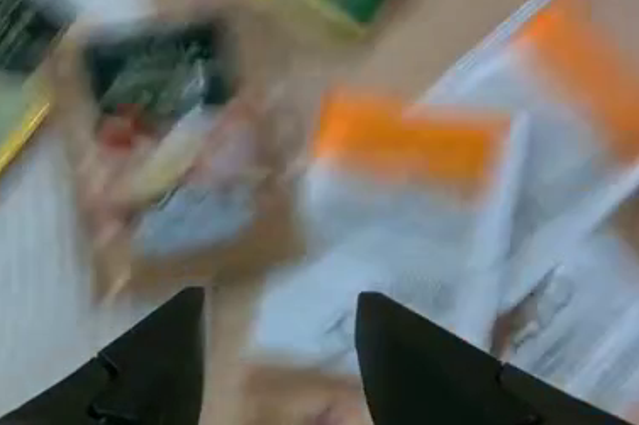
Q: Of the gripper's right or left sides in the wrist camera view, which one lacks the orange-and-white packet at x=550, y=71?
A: Left.
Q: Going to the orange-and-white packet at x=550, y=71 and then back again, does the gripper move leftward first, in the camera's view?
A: No.
